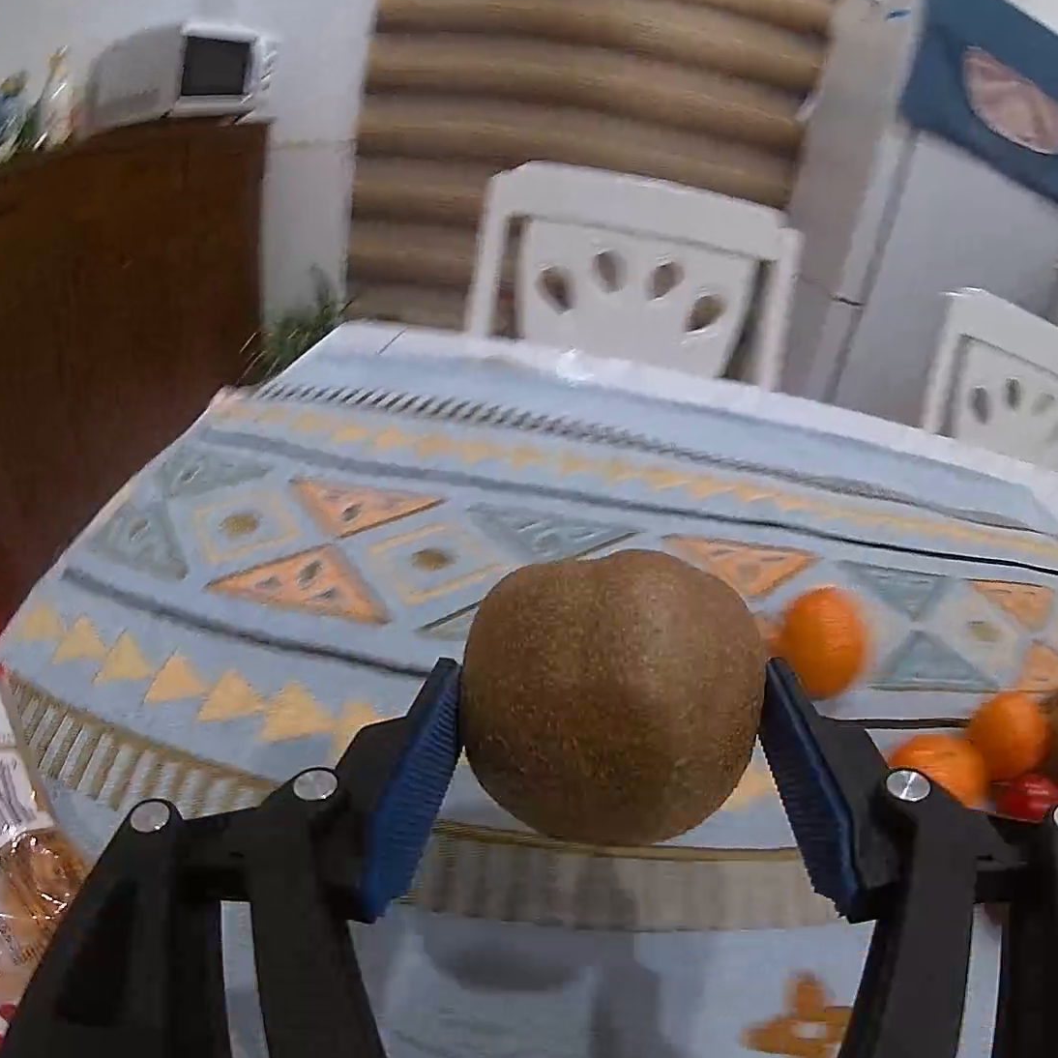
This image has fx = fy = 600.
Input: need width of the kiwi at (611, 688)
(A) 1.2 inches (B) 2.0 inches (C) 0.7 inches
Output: (B)
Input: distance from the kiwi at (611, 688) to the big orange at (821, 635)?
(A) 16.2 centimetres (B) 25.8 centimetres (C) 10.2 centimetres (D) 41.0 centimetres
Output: (A)
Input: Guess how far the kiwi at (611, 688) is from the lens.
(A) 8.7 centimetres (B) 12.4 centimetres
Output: (A)
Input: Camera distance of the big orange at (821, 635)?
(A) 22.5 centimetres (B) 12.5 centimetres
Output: (A)
